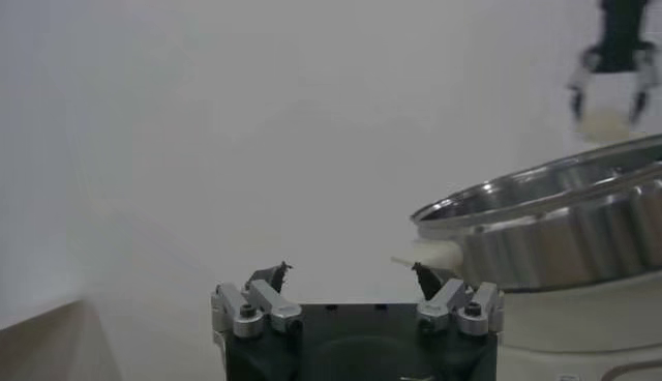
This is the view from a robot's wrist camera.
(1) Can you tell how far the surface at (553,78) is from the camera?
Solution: Roughly 24.1 in.
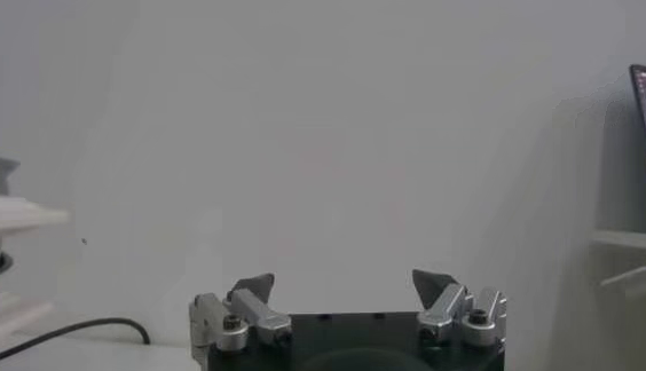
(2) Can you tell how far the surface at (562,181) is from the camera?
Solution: Roughly 22.6 in.
